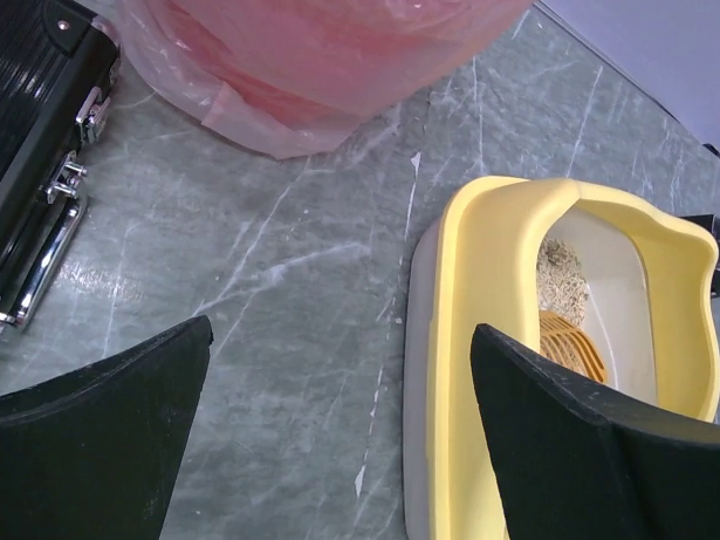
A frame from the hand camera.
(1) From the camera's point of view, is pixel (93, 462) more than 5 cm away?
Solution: yes
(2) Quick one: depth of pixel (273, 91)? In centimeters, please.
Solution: 30.6 cm
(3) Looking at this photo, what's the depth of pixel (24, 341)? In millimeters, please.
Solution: 283 mm
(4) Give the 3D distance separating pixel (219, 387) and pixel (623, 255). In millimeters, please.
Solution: 425 mm
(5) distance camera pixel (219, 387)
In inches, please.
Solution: 13.1 in
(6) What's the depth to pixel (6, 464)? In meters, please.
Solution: 0.063 m
